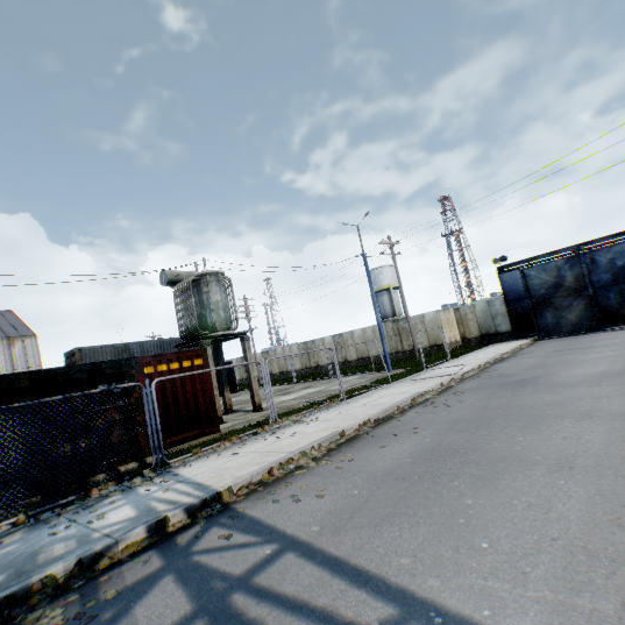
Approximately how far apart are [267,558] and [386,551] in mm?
1391

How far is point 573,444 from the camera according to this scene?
607 cm

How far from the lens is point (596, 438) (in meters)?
6.13

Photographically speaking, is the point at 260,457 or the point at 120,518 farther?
the point at 260,457

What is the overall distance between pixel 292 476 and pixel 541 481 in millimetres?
4125

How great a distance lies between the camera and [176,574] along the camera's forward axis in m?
4.31

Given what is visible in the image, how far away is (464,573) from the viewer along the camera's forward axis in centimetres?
341

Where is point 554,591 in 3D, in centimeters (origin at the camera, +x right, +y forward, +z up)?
(190, 299, -221)

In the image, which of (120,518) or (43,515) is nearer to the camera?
(120,518)

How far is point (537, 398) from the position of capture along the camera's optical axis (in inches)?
380

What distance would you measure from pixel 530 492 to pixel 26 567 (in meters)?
6.58

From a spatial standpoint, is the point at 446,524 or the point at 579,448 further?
the point at 579,448

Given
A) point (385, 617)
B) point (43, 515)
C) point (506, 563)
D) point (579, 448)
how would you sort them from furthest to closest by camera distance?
point (43, 515), point (579, 448), point (506, 563), point (385, 617)

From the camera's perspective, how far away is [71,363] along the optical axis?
27.8 m

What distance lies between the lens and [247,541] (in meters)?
4.80

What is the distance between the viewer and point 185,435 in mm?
11920

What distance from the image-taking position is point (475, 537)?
13.0 feet

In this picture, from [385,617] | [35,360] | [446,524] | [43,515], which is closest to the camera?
[385,617]

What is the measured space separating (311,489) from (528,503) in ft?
10.6

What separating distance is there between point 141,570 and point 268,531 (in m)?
1.61

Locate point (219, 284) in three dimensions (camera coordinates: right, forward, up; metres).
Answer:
(-4.20, 16.52, 1.21)

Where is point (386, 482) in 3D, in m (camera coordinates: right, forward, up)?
(1.16, 5.92, -2.70)

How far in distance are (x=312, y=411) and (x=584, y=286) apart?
2514cm
